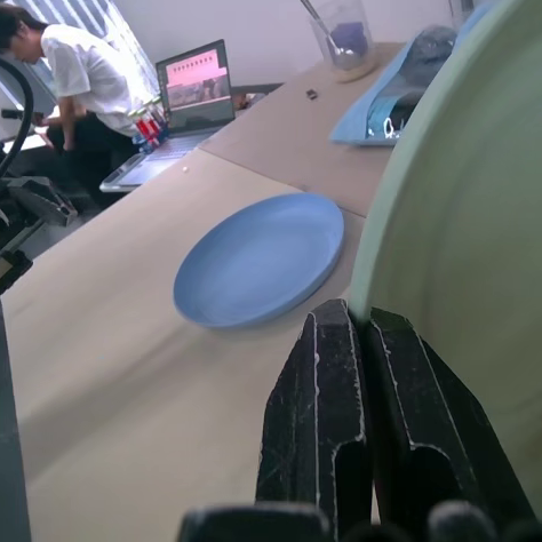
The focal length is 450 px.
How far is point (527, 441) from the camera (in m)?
0.143
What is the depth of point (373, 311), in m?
0.085
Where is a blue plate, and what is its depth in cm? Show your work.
Position in the image: (261, 257)
Endpoints: (178, 311), (341, 214)
Size in pixels = sqrt((341 - 178)^2 + (311 - 214)^2) = 190 px
Real size ≈ 18.3 cm
Distance from the camera = focal length * real size / size in pixels = 450 * 18.3 / 190 = 43.3 cm
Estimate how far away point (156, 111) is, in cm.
151.1
